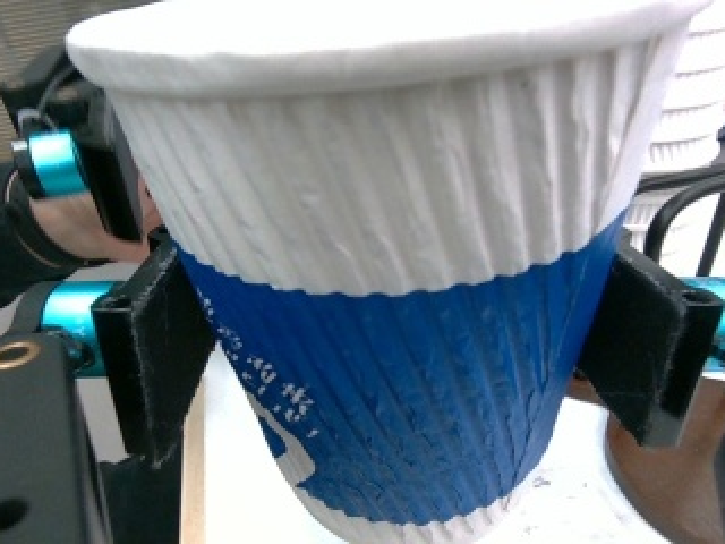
Estimate how far from the lens point (701, 236) is. A rough figure will do.
Depth: 26 cm.
How much is the distance from point (198, 449) to point (320, 284)? A rough figure will do.
26 cm or so.
How far away does point (517, 134) sit from the point where this was shot? A rough figure will do.
I'd estimate 5 cm.
depth of point (150, 445)
A rough figure will do.
Estimated at 8 cm.
What's the camera's distance to point (529, 508)? A rough figure will do.
It's about 23 cm away.
